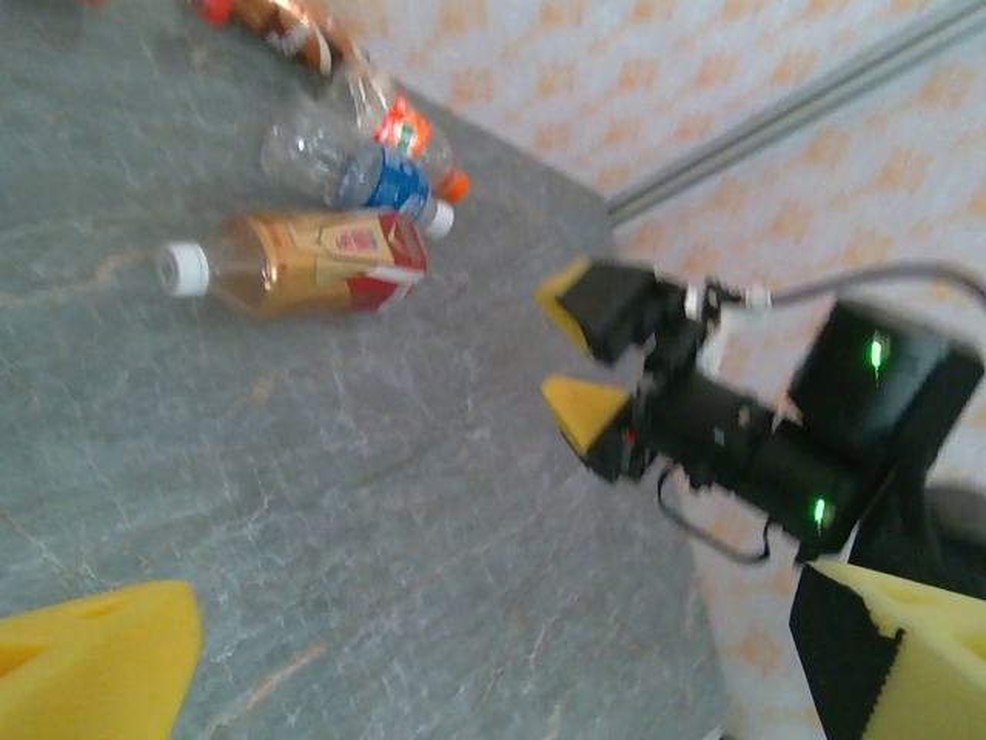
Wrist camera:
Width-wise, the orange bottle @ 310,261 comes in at 6.3 cm.
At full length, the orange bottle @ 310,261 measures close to 18.0 cm.
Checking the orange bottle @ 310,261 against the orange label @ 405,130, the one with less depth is the orange bottle.
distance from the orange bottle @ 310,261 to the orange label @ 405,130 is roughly 19.7 cm
